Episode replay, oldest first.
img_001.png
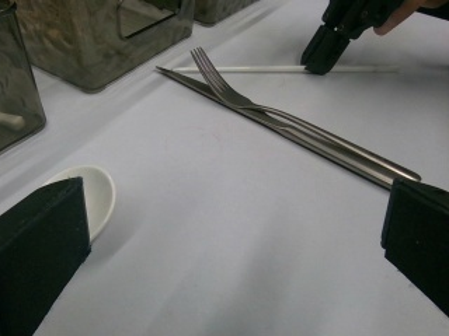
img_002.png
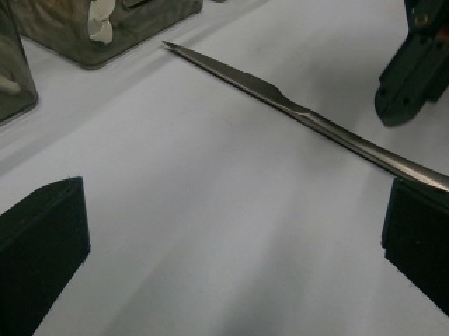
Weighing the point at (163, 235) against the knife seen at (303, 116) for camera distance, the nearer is the point at (163, 235).
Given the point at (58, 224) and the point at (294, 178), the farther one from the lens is the point at (294, 178).
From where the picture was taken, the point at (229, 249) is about 142mm away.
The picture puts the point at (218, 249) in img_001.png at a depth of 162mm.
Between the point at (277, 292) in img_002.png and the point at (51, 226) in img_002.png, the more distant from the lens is the point at (277, 292) in img_002.png.
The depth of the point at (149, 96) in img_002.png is 202mm.
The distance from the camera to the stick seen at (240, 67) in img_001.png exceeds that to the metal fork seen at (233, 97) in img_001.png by 39mm.
